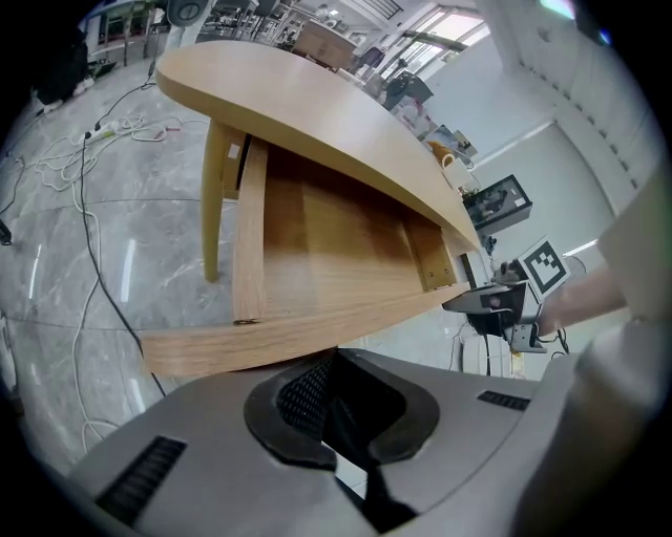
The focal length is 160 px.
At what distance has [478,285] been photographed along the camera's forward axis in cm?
182.2

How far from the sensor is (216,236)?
0.248m

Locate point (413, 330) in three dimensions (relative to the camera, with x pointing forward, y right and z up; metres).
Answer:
(0.856, 0.443, -0.394)

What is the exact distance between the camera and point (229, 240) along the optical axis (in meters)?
0.447

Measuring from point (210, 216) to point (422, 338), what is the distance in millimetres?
1147

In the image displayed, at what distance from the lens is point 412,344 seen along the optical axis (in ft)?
2.671

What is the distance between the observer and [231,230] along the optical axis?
0.464m

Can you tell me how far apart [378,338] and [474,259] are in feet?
7.203

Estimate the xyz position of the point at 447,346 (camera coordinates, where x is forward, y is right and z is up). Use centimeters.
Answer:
(103.6, 87.2, -65.5)

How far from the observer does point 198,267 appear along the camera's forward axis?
37.0cm

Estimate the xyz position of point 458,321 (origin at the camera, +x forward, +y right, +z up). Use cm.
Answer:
(128.4, 116.9, -55.2)

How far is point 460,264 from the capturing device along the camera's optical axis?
196.5 cm

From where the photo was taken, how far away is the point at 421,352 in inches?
32.98

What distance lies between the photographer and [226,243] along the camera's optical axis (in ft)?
1.440

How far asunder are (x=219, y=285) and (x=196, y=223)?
227mm
